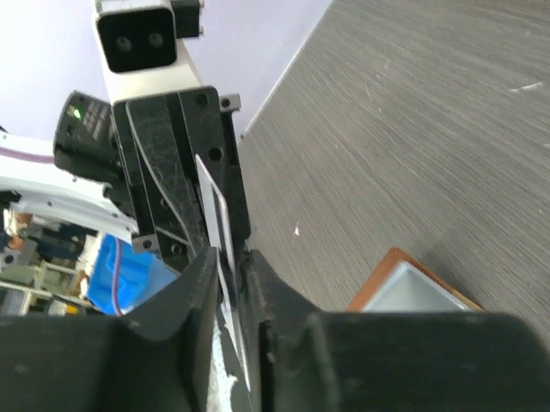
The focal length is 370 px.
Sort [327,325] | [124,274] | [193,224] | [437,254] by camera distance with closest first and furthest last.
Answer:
[327,325]
[193,224]
[437,254]
[124,274]

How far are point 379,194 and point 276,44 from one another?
1.527 feet

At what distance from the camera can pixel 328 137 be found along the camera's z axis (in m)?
0.54

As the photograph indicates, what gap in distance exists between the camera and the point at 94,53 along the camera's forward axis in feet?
2.21

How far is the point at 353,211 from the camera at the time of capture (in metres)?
0.45

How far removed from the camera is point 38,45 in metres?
0.64

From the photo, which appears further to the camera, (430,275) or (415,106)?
(415,106)

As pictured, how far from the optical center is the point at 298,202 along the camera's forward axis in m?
0.54

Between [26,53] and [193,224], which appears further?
[26,53]

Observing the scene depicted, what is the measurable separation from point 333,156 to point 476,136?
19.0 cm

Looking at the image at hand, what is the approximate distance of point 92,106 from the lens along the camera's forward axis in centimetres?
27.1

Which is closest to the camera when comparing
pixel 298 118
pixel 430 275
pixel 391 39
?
pixel 430 275

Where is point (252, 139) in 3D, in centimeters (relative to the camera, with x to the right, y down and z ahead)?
(-4.7, -13.1, 73.6)

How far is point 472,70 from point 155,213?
0.34 metres

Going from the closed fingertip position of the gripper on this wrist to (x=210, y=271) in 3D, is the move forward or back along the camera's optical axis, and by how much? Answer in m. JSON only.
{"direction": "back", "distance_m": 0.030}

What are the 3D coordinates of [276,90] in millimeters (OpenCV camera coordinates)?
(1, -223, 724)

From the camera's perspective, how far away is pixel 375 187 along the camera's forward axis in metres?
0.43

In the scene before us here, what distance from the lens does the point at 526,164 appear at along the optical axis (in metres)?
0.32

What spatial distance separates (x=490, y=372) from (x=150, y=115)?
197 mm

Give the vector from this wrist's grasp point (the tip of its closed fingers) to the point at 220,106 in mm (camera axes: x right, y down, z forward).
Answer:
(-15, -81, 80)

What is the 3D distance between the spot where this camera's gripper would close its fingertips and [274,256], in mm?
401

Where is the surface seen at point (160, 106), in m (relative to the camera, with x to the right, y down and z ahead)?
(-0.063, -0.055, 0.200)

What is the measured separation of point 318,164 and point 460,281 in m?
0.26

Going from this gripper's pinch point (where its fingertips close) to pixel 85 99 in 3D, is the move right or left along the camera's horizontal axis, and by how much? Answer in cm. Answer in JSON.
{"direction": "left", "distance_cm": 12.6}

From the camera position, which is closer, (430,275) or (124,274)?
(430,275)

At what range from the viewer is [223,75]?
764 millimetres

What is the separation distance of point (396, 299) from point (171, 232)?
0.21 metres
